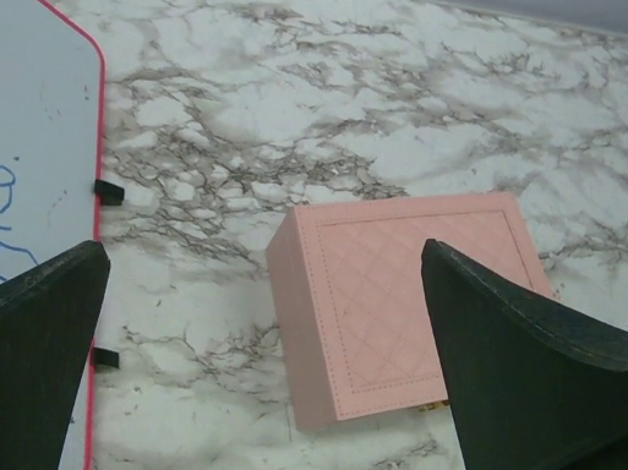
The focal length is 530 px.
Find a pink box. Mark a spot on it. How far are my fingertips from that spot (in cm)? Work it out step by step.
Where the fingertips would meet: pixel (263, 252), depth: about 14.9 cm
Pink box: pixel (343, 252), depth: about 43.9 cm
Forward = object depth - fingertip depth = 43.9 - 14.9 = 29.0 cm
Right of the fingertips: about 5.2 cm
Down from the fingertips: about 3.7 cm
Straight-line distance = sqrt(forward^2 + right^2 + down^2) = sqrt(29.0^2 + 5.2^2 + 3.7^2) = 29.7 cm
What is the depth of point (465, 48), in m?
0.76
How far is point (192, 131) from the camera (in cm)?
57.8
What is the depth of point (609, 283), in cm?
63.3
